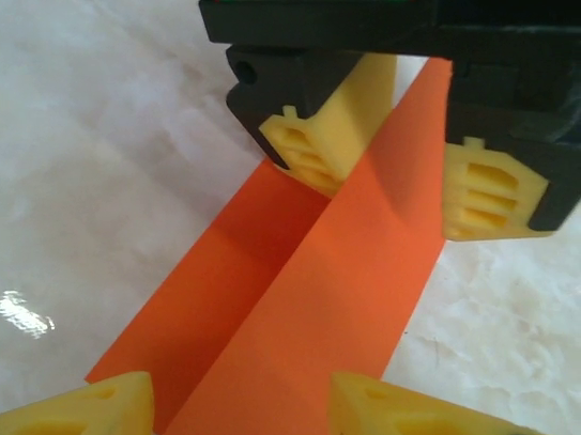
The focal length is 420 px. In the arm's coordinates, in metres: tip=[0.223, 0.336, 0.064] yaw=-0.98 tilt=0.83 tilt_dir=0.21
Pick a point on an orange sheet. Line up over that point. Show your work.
Orange sheet: pixel (194, 313)
Spot straight below the gripper: (226, 389)
Gap right in the image ≈ 0.005 m, after correcting for the viewing angle (in raw pixels, the point is left of the landing spot)
Gap up in the image ≈ 0.023 m
Image right, in the arm's axes = (cos(yaw), sin(yaw)) = (cos(-0.98), sin(-0.98)) = (0.557, -0.830)
Image up, in the arm's axes = (-sin(yaw), cos(yaw)) = (0.830, 0.557)
Move = gap right · image right + gap up · image up = 0.005 · (0.557, -0.830) + 0.023 · (0.830, 0.557) = (0.022, 0.009) m
Target = tip + move = (0.223, 0.336) + (0.022, 0.009) = (0.245, 0.345) m
Length of the move = √(0.022² + 0.009²) = 0.024 m
Lined up already (within 0.02 m)? 0.024 ≥ 0.02, so no
